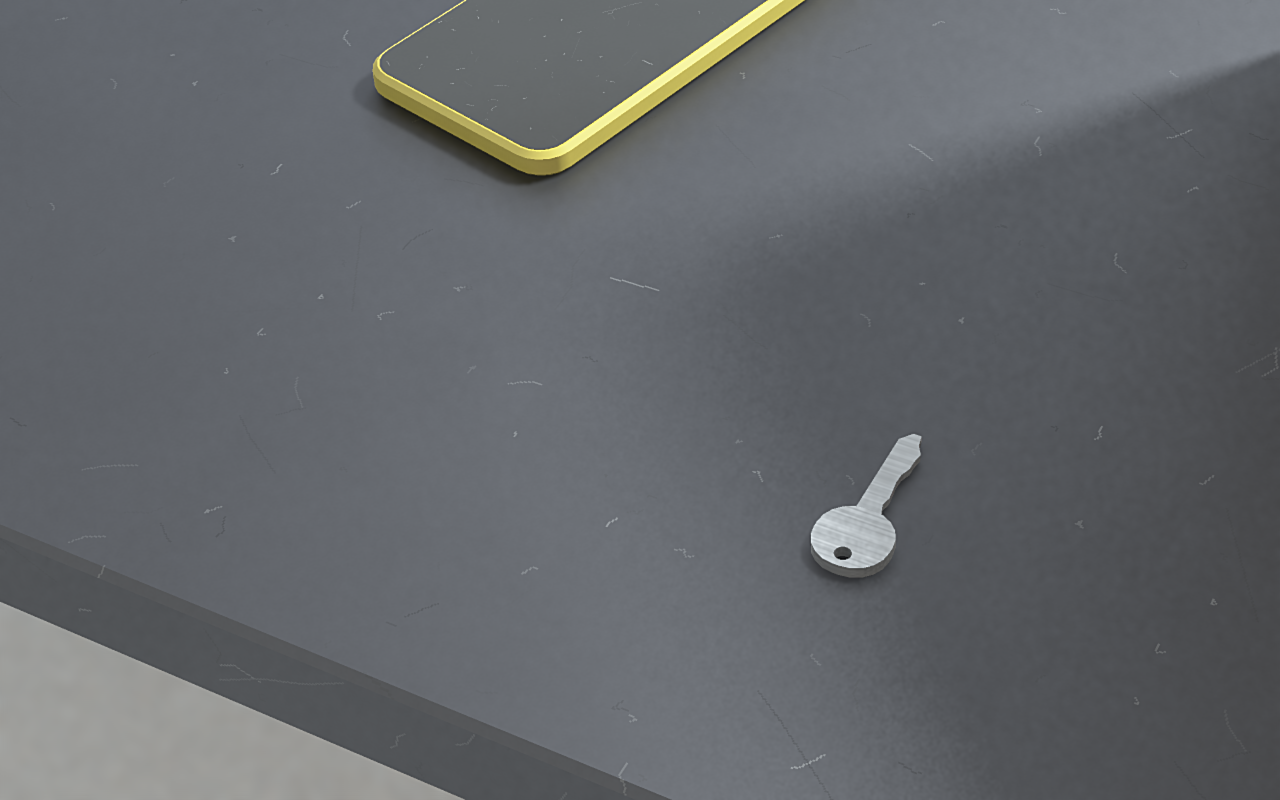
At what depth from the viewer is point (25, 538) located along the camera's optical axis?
0.527 meters

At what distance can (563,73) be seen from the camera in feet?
2.072

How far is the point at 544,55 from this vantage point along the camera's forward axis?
0.638 m

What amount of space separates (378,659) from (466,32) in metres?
0.219

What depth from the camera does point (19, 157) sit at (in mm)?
628

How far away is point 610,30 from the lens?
0.645m

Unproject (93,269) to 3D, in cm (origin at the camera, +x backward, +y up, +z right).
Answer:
(-59.3, 3.3, -13.9)

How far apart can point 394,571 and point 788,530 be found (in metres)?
0.088

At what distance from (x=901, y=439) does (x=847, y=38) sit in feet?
0.531

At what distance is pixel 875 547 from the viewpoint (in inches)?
20.04

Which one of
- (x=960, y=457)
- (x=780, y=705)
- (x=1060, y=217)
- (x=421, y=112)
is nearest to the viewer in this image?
(x=780, y=705)

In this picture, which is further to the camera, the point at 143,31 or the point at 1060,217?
the point at 143,31

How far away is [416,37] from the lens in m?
0.647

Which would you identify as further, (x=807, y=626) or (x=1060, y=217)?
(x=1060, y=217)

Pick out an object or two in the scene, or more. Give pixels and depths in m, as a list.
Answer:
- key [865,520]: 0.515 m

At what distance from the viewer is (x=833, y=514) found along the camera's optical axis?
51.7cm

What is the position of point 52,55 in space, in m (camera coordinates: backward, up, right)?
(-0.662, 0.098, -0.167)

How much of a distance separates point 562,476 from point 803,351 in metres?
0.069
